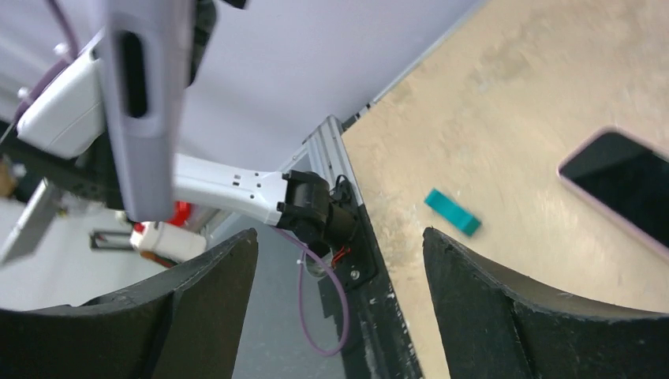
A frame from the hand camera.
Input: So is the pink phone case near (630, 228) left of the fingers, or right of them?
Output: right
